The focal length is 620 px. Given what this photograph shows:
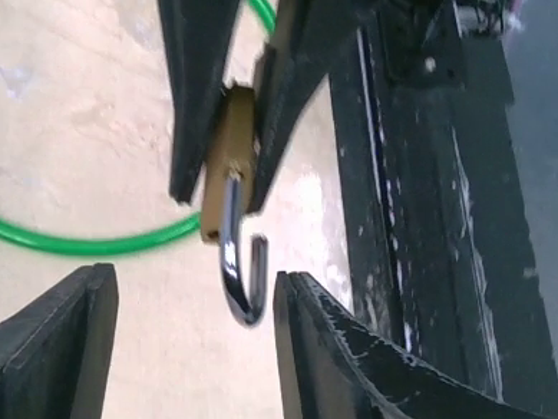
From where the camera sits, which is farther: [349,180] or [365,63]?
[365,63]

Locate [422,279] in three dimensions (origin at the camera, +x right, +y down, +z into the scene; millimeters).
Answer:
(105, 51, 472)

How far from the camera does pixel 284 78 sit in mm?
165

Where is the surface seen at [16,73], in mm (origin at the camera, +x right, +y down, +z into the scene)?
(-200, -103, 451)

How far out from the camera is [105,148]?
449 mm

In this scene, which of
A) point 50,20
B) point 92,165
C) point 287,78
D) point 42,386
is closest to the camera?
point 42,386

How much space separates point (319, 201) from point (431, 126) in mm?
118

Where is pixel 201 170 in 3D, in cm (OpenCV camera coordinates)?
(-2.3, -1.2, 18.4)

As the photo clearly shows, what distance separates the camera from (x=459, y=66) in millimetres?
534

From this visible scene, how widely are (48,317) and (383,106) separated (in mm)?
440

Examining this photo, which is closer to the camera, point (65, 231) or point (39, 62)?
point (65, 231)

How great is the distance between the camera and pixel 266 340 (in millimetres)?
433

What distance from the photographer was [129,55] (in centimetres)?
47.8

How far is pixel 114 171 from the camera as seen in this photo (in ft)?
1.46

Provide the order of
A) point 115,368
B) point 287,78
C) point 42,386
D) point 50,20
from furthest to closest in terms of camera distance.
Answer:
point 50,20 → point 115,368 → point 287,78 → point 42,386

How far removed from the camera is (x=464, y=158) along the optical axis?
510mm

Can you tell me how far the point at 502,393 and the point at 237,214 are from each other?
36.0 centimetres

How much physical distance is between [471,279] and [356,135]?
0.459 ft

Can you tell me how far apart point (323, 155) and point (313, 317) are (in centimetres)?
38.7

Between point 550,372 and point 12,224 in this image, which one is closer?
point 12,224

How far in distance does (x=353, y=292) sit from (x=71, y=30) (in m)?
0.30

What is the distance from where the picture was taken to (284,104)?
17.0cm

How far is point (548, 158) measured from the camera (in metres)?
0.53
